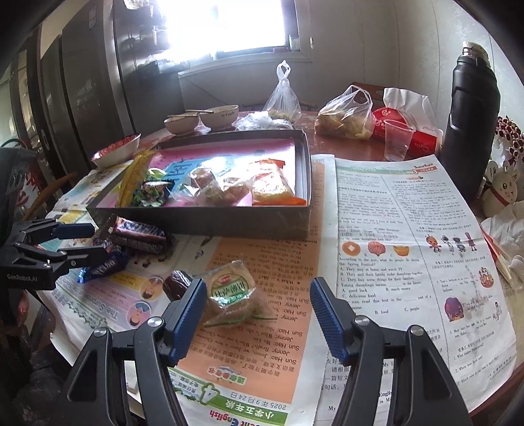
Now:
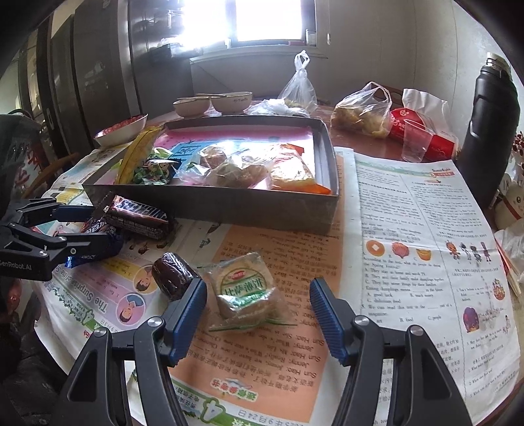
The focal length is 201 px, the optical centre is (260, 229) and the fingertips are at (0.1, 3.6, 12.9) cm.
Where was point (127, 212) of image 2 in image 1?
[130, 232]
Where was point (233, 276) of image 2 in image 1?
[221, 280]
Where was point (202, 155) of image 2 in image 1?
[192, 177]
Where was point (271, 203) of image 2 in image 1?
[252, 217]
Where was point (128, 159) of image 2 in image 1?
[126, 183]
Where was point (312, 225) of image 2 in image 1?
[290, 233]
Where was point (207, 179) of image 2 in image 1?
[197, 199]
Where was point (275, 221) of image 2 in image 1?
[258, 232]
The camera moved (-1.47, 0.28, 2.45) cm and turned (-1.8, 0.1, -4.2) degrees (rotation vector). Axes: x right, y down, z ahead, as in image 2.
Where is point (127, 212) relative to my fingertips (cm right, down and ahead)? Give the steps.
Same point in image 1: (130, 232)
Lens distortion: too large to triangulate
Estimated depth ≈ 15.0 cm
Right of the camera ≈ -11.7 cm
Down from the camera ≈ -1.5 cm
Offset = (right, down, depth) - fingertips = (-11.7, -1.5, 15.0) - (0.1, 3.6, 12.9) = (-11.8, -5.1, 2.1) cm
If I closed now, would that point be between the fingertips? no
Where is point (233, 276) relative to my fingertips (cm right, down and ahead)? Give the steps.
Same point in image 1: (221, 280)
Lens distortion: too large to triangulate
Estimated depth ≈ 11.6 cm
Right of the camera = (x - centre x) * depth / focal length = (233 - 260) * 11.6 / 201 = -1.6 cm
Down from the camera = (y - centre y) * depth / focal length = (276 - 229) * 11.6 / 201 = 2.7 cm
Offset = (right, down, depth) - fingertips = (-1.6, 2.7, 11.6) - (0.1, 3.6, 12.9) = (-1.7, -0.9, -1.3) cm
If I closed now, would that point be between the fingertips? maybe
